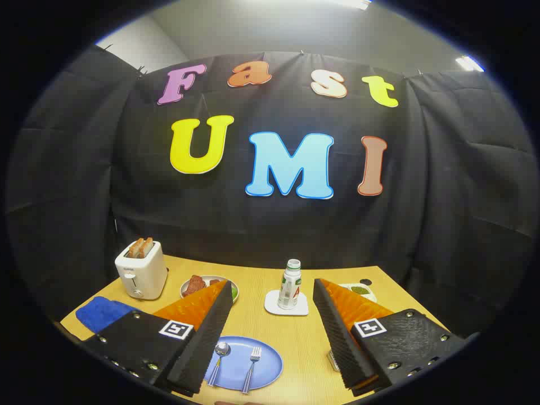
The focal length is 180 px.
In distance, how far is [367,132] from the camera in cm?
50.9

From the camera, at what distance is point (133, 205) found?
0.565 m

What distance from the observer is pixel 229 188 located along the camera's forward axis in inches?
21.54

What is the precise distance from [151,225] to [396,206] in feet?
2.906

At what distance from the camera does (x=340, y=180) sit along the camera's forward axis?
0.532m

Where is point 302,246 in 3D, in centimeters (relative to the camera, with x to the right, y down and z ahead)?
(10.4, 15.8, 56.1)

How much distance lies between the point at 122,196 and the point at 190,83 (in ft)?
1.836

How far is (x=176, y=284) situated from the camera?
410 mm

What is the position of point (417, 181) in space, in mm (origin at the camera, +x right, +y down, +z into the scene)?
(539, -95, 518)

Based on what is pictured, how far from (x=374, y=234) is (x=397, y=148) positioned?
35.8 centimetres

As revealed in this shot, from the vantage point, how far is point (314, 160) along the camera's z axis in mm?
519

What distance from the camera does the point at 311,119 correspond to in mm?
509

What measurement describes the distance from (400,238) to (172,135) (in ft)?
2.990

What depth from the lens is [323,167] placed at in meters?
0.521

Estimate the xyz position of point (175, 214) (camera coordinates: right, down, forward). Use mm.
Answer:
(-319, 41, 563)

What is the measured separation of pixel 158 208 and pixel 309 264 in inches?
22.12

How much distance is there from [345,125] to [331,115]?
0.190ft

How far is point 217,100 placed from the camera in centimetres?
51.5
